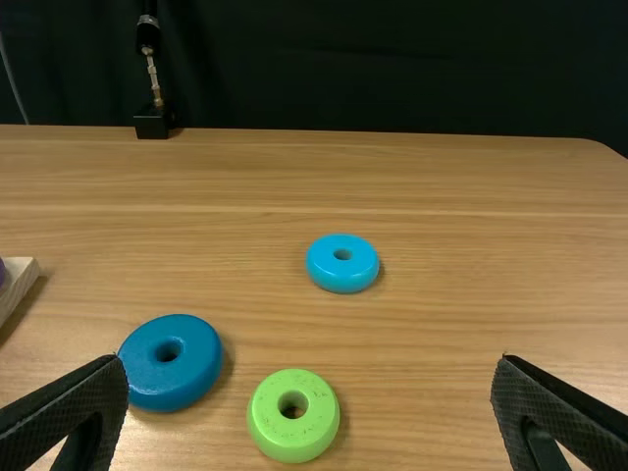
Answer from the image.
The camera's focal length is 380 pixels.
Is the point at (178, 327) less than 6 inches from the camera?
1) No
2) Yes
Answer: 1)
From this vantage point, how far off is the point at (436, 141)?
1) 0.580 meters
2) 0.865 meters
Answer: 1)
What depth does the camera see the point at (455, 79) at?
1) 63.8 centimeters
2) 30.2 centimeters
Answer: 1)
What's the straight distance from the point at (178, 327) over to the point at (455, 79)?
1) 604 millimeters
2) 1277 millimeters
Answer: 1)
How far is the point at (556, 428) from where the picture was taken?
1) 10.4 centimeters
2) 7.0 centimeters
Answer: 2)
